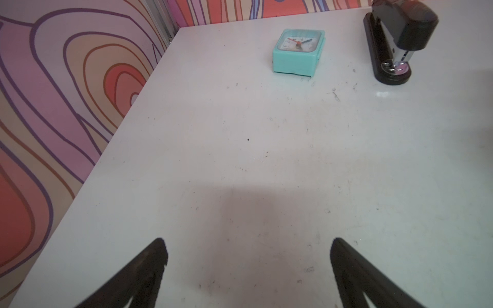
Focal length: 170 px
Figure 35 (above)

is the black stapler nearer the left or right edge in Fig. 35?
right
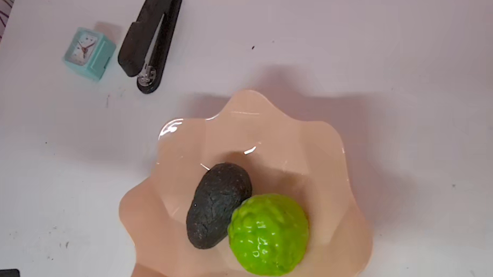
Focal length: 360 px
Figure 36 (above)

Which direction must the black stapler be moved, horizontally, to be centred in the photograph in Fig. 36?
right
